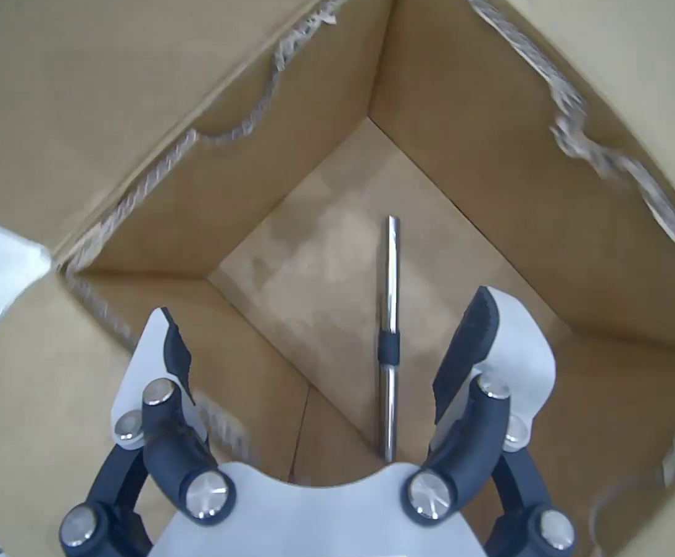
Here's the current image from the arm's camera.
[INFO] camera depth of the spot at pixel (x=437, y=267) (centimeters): 28.4
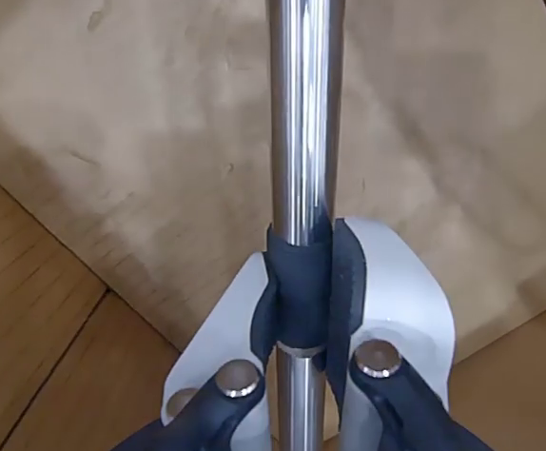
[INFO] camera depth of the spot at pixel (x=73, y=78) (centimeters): 18.2
